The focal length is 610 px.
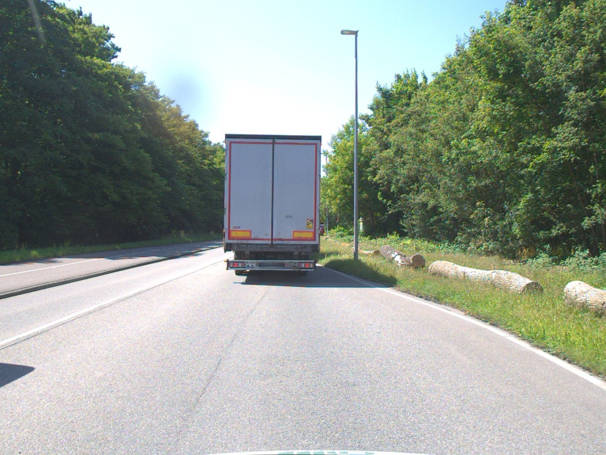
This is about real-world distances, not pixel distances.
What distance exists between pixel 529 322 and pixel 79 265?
19488mm

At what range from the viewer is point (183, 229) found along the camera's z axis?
67.8m

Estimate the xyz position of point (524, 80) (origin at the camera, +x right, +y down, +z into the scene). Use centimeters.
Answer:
(773, -488, 2146)

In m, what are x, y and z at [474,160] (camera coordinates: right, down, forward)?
(7.19, -2.69, 25.76)

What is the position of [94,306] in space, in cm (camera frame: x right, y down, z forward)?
(-402, 144, 1176)

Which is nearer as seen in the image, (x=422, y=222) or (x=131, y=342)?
(x=131, y=342)

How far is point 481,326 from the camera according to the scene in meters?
9.42

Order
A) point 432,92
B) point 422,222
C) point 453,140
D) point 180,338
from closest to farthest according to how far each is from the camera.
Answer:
point 180,338 < point 453,140 < point 432,92 < point 422,222

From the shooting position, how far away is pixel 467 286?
13.5 meters

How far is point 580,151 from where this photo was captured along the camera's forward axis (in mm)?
20512

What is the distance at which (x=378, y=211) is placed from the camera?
60866mm

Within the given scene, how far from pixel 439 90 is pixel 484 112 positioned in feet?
53.1

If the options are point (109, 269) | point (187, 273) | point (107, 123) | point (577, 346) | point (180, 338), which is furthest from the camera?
point (107, 123)

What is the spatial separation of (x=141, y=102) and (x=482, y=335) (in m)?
50.1

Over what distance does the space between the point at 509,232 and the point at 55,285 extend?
1552 cm

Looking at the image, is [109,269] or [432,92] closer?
[109,269]

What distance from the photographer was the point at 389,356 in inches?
285

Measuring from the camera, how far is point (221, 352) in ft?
24.4

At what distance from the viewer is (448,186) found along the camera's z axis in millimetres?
28058

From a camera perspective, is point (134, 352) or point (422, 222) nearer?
point (134, 352)

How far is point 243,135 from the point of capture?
1567cm

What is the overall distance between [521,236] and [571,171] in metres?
3.56

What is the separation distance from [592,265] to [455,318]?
8624 mm
